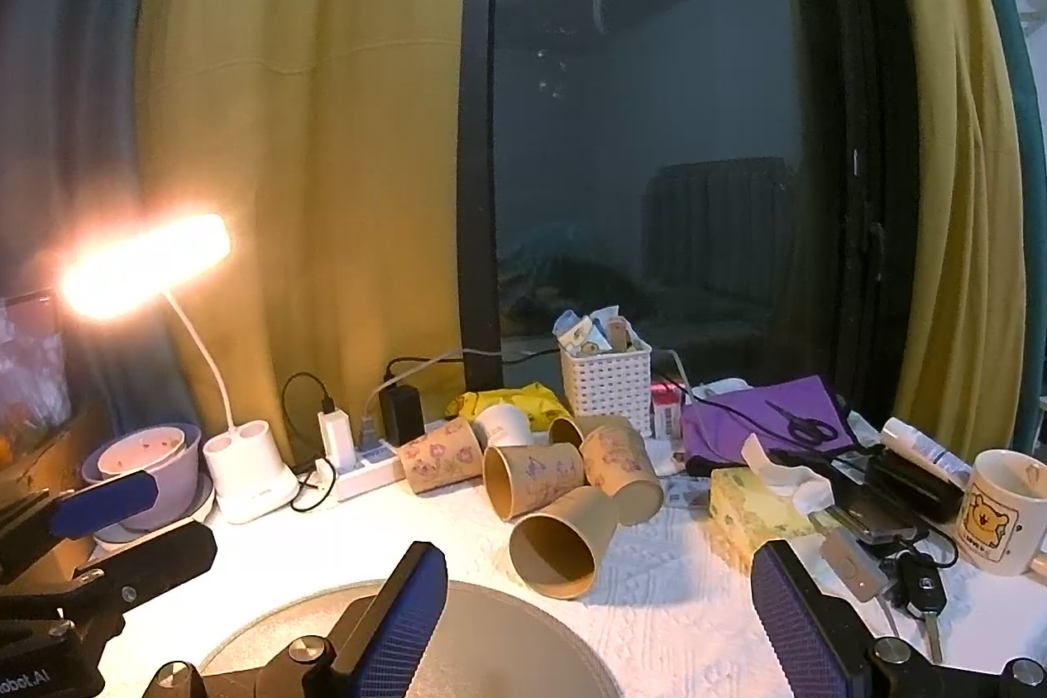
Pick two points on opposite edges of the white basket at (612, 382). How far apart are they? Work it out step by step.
Real size ≈ 10.2 cm
Opposite edges: (564, 384), (649, 384)
Apparent size = 649 - 564 = 85 px
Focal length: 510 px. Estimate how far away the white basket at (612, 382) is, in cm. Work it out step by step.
Distance from the camera = focal length * real size / apparent size = 510 * 10.2 / 85 = 61.2 cm
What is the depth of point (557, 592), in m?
0.379
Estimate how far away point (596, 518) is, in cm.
39.2
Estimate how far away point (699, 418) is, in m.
0.602
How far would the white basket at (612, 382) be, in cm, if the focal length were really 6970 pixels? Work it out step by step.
Distance from the camera = focal length * real size / apparent size = 6970 * 10.2 / 85 = 836.4 cm
